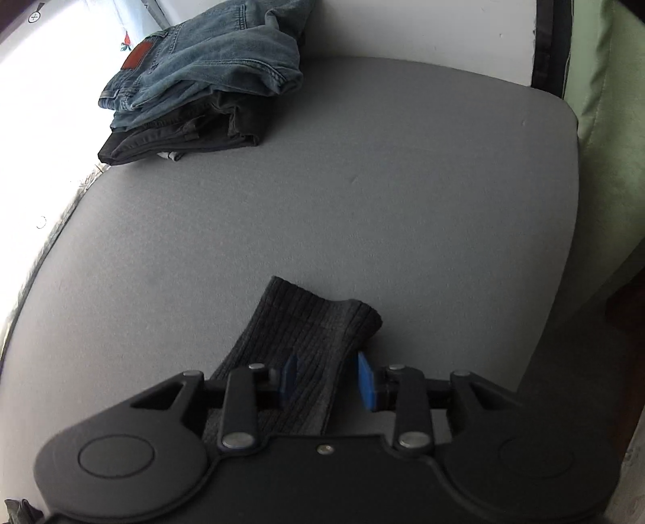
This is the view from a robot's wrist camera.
Please report the distance between the lens and the jeans at (209,61). Reply in plain English. It may not be in the frame, in which case answer None.
=> I'd estimate 10.4 inches.
Who is nearer to the camera, the surface at (410,203) or the surface at (387,61)? Reply in plain English.
=> It's the surface at (410,203).
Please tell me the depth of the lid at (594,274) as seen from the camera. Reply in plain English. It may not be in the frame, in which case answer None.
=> None
Tell me the depth offset from the surface at (504,205) to the surface at (405,29). Reply in plain English.
=> 3.4 inches.
